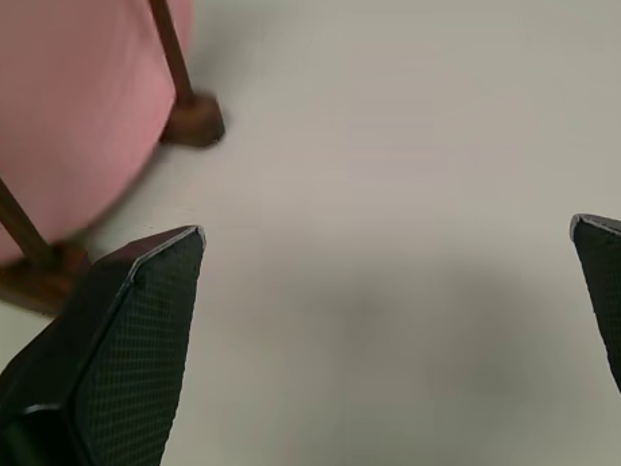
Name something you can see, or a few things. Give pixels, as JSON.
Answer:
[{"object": "pink plate", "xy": [35, 46]}]

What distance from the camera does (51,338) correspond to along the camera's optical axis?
0.213 feet

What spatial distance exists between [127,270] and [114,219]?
0.656ft

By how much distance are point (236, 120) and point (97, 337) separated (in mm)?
244

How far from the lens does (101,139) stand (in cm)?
23.3

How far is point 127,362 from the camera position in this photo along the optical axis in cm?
7.0

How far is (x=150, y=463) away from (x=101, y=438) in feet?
0.050

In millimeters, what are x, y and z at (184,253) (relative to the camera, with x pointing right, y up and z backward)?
(-22, -3, -94)

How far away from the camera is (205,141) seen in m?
0.275

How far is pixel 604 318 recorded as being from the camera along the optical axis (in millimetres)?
89

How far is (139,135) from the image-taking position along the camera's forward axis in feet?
0.814

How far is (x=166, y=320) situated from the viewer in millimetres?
84

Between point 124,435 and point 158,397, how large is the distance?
0.036ft

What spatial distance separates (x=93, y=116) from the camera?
9.00 inches

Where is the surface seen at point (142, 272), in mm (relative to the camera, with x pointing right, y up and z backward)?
(-23, -5, -74)
